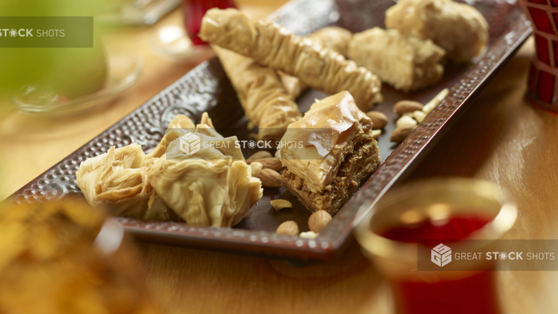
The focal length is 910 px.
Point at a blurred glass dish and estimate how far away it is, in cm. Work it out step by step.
Position in the image: (72, 106)
Edges: (20, 110), (143, 67)
Size in pixels = √((143 - 20)² + (110 - 67)²) = 130 px
Physical size ≈ 8.5 cm
Distance = focal length · physical size / size in pixels = 910 · 8.5 / 130 = 59.5 cm
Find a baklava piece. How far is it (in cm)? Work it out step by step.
Position in the image: (328, 153)
Edges: (309, 208), (349, 94)
Size in pixels = √((349 - 309)² + (208 - 94)²) = 121 px
Physical size ≈ 6.1 cm
Distance = focal length · physical size / size in pixels = 910 · 6.1 / 121 = 45.9 cm
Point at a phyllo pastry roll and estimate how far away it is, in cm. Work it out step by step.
Position in the image: (289, 54)
Edges: (203, 18), (378, 93)
Size in pixels = √((378 - 203)² + (93 - 18)²) = 190 px
Physical size ≈ 11.2 cm
Distance = focal length · physical size / size in pixels = 910 · 11.2 / 190 = 53.6 cm
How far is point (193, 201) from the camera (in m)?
0.425
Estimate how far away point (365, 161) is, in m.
0.467
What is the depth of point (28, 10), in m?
0.251
